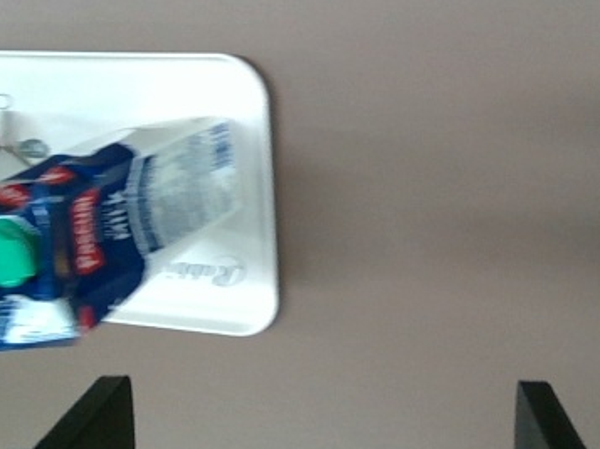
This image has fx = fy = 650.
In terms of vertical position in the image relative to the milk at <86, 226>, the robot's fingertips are further down.
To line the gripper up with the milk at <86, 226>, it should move 13 centimetres to the left and 1 centimetre up.
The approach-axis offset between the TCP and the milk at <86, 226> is 17 centimetres.
